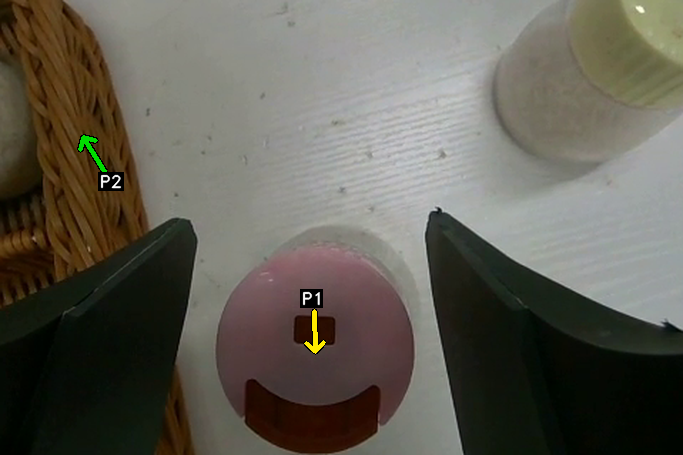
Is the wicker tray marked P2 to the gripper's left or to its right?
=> left
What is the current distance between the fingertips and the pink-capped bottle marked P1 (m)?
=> 0.033
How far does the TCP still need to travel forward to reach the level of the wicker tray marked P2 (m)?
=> 0.052
